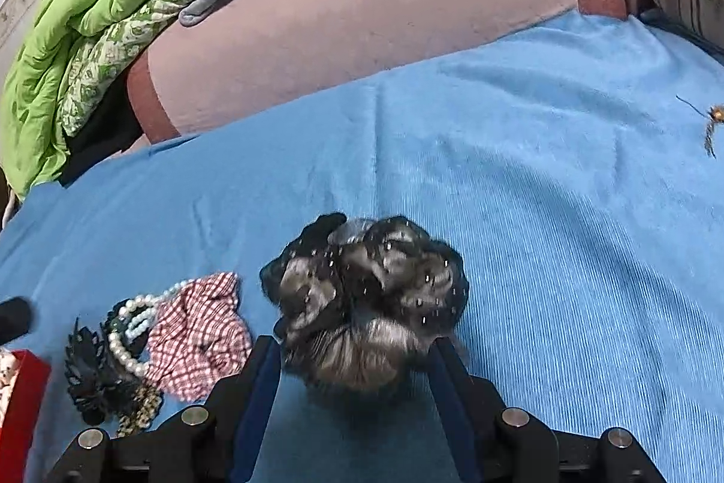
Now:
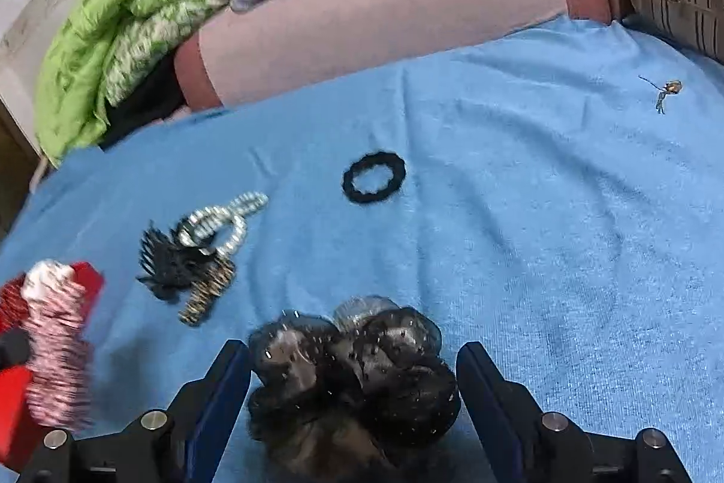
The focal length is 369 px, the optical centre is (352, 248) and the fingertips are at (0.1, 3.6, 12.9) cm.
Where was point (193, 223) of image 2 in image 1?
[124, 318]
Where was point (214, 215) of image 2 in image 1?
[146, 308]
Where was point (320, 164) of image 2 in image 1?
[266, 233]
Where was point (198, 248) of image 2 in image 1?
[125, 362]
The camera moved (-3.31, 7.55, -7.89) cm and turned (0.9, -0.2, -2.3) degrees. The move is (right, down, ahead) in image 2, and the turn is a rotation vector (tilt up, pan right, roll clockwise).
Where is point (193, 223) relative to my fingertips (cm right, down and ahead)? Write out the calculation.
Match in image 1: (124, 318)
Lens distortion: too large to triangulate
Depth by eye ≈ 33.1 cm
Right of the camera ≈ -15.3 cm
Down from the camera ≈ -2.4 cm
Offset = (right, down, depth) − fingertips = (-15.3, -2.4, 33.1) − (0.1, 3.6, 12.9) = (-15.4, -6.0, 20.2) cm
If I closed now, would that point be between the fingertips? no
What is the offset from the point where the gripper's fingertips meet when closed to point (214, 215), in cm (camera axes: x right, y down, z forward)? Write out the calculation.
Match in image 1: (146, 308)
Lens distortion: too large to triangulate
Depth by eye ≈ 33.5 cm
Right of the camera ≈ -13.2 cm
Down from the camera ≈ -3.2 cm
Offset = (right, down, depth) − fingertips = (-13.2, -3.2, 33.5) − (0.1, 3.6, 12.9) = (-13.3, -6.8, 20.6) cm
If I closed now, would that point be between the fingertips? no
